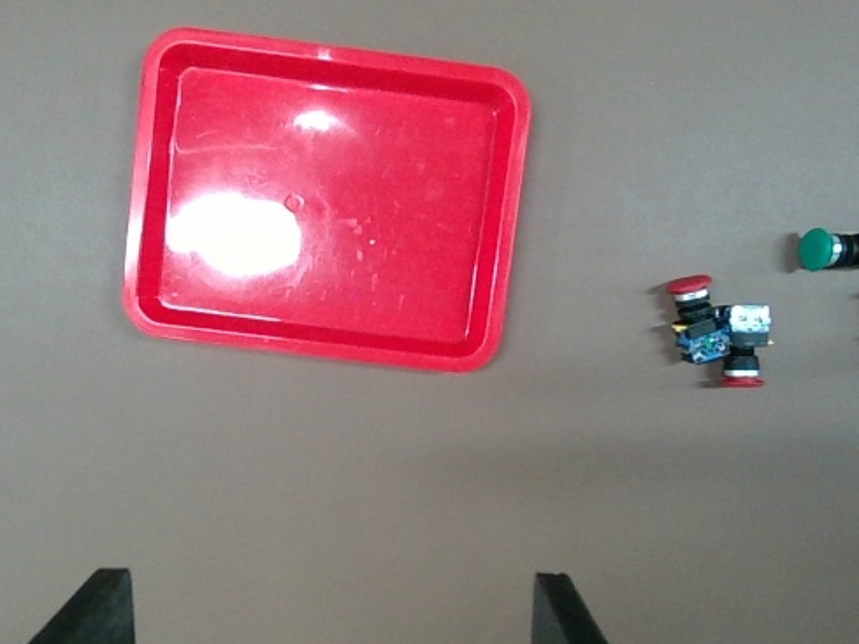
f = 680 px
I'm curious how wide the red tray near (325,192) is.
0.331 m
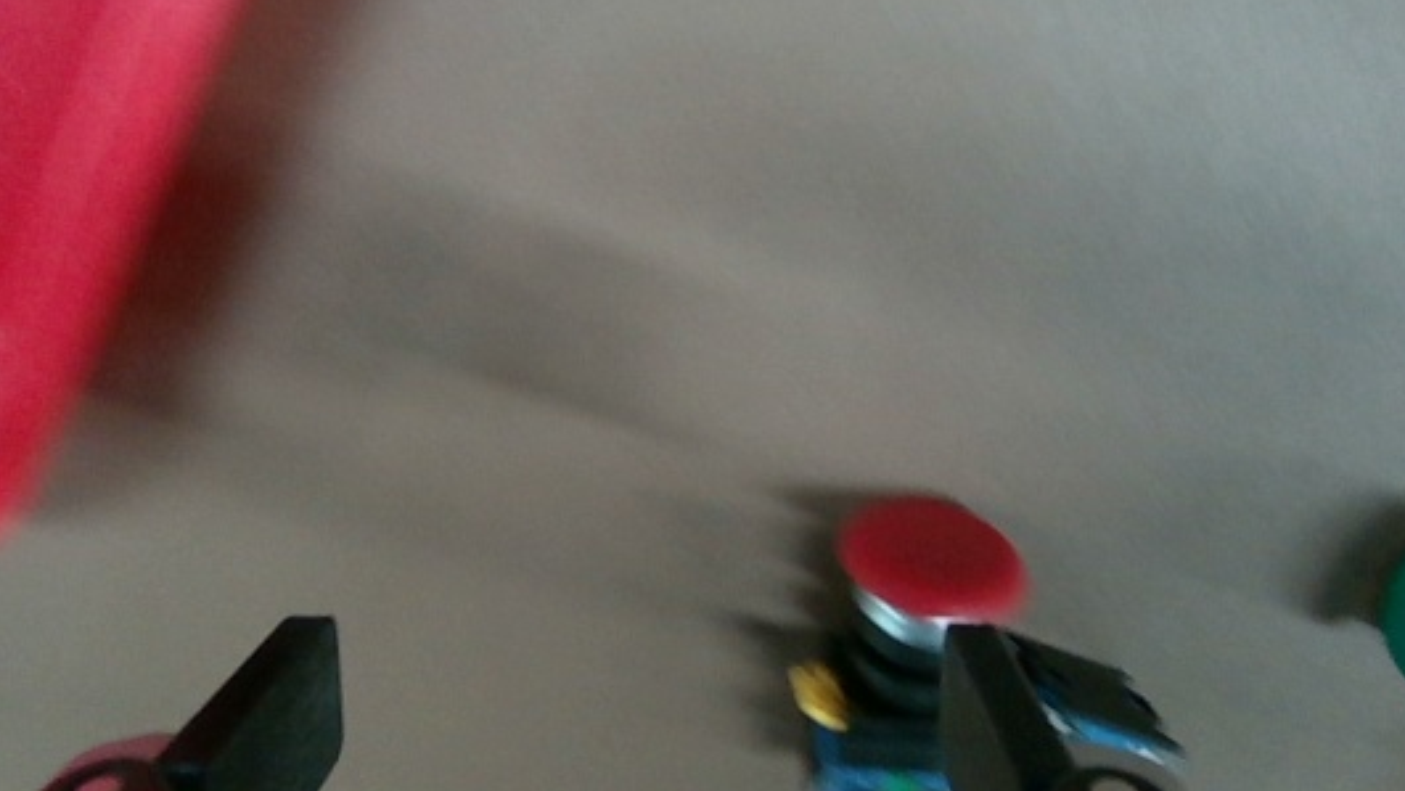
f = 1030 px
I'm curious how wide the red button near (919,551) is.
0.039 m
